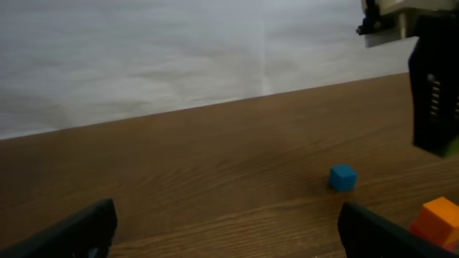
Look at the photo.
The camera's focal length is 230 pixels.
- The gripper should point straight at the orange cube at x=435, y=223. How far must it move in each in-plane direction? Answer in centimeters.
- Getting the TCP in line with the orange cube at x=435, y=223 takes 20.0 cm right and 10.8 cm down.
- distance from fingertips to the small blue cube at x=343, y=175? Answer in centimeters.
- The small blue cube at x=343, y=175 lies roughly 28.7 cm from the fingertips.
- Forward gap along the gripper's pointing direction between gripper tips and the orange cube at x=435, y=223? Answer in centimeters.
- The approach depth from the fingertips to the orange cube at x=435, y=223 is about 10.3 cm.
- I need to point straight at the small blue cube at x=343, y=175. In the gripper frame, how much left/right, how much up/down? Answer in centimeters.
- In the tool frame, pointing the fingers straight at the small blue cube at x=343, y=175 calls for a shift of 15.5 cm right and 13.0 cm down.
